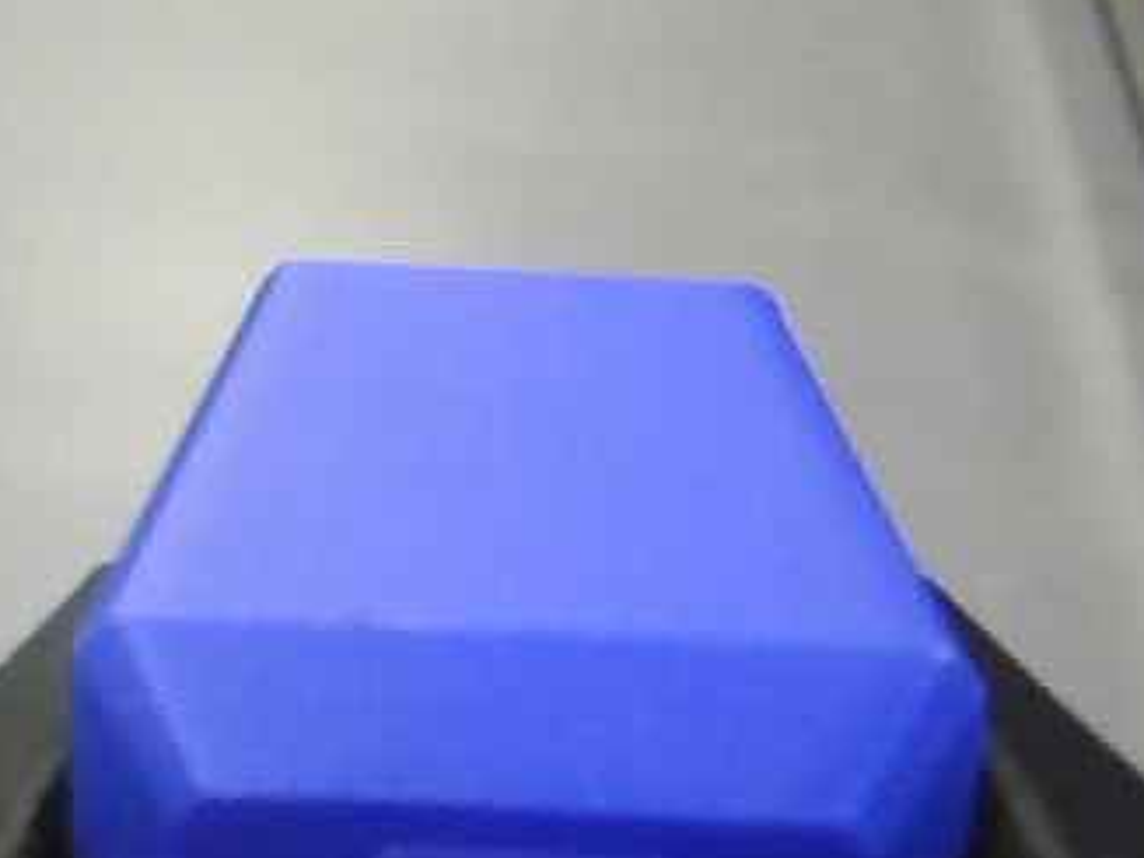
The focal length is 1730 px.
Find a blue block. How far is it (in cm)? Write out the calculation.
Location: (526, 761)
Opposite edges: (78, 714), (981, 714)
Span in the image = 981 − 78 = 903 px
Real span ≈ 4.9 cm
Depth = focal length × real span / span in the image = 1730 × 4.9 / 903 = 9.4 cm
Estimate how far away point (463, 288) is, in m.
0.152
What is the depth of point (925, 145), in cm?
155.9
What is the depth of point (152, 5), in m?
1.663
